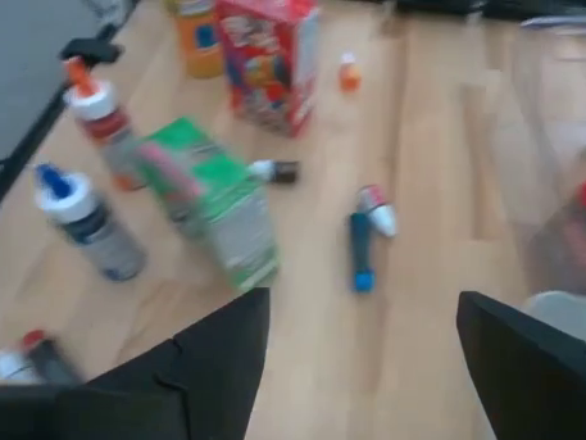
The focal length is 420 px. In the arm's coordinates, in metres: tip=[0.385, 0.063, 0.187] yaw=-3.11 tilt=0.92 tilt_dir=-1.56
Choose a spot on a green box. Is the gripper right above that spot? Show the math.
Green box: pixel (214, 204)
Where the gripper would land: (339, 419)
Offset right in the picture ≈ -0.071 m
Offset up in the picture ≈ 0.087 m
Picture right, in the arm's axes = (cos(yaw), sin(yaw)) = (cos(-3.11), sin(-3.11)) = (-1.000, -0.032)
Picture up, in the arm's axes = (-sin(yaw), cos(yaw)) = (0.032, -1.000)
Move = offset right × picture right + offset up × picture up = -0.071 × (-1.000, -0.032) + 0.087 × (0.032, -1.000) = (0.074, -0.085) m
Goal = tip + move = (0.385, 0.063) + (0.074, -0.085) = (0.459, -0.022) m
Distance to move = √(0.074² + (-0.085)²) = 0.113 m
Lined up (within 0.02 m)? 0.113 ≥ 0.02, so no
